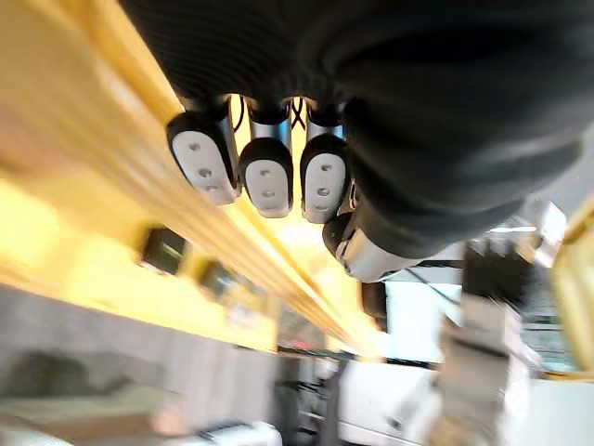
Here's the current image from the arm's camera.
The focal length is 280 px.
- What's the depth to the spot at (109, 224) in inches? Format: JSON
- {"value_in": 22.0}
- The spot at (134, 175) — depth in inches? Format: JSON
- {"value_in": 5.8}
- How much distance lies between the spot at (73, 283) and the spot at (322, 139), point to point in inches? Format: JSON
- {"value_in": 23.1}
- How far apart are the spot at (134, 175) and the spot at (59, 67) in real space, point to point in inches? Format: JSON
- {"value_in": 2.4}
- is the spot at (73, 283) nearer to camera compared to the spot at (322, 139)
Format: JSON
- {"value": false}
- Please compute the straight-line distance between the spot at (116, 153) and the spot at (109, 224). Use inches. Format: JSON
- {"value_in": 20.4}
